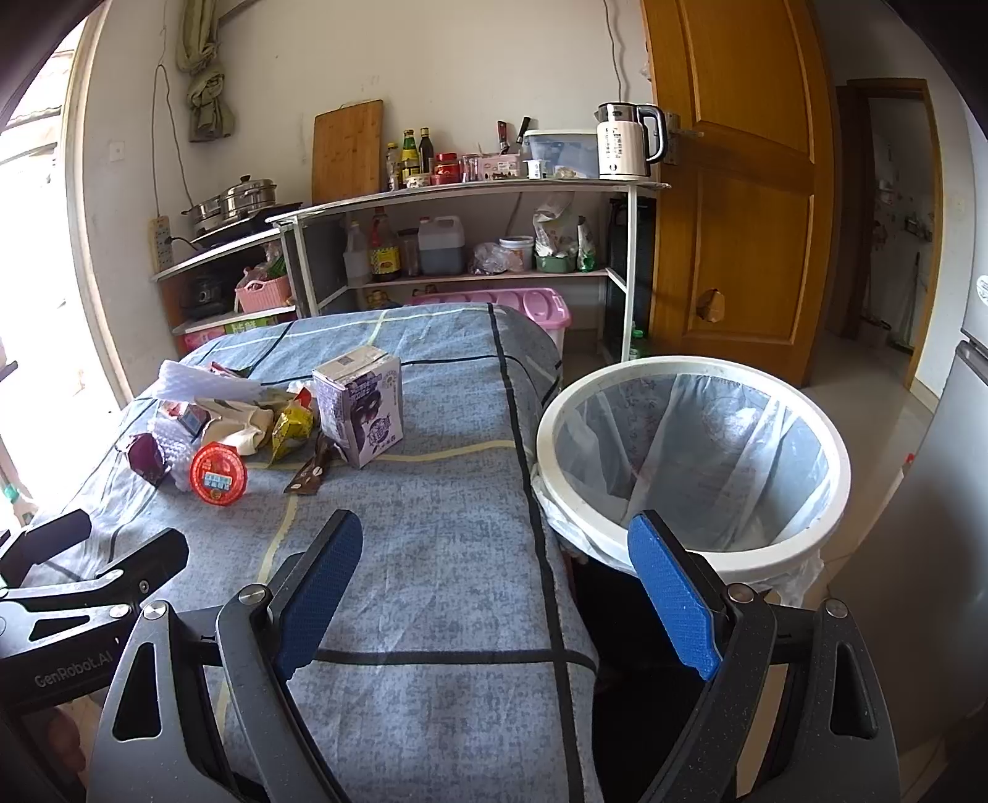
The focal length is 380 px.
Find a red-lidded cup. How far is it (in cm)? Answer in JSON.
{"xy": [218, 475], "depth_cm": 22.3}
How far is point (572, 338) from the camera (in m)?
1.528
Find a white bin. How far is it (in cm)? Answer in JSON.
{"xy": [690, 460], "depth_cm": 34.9}
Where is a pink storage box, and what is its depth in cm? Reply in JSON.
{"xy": [537, 304], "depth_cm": 115.0}
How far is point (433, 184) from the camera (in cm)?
112.5
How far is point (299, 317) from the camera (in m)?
1.087
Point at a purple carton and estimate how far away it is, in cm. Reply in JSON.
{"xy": [360, 410], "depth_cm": 24.0}
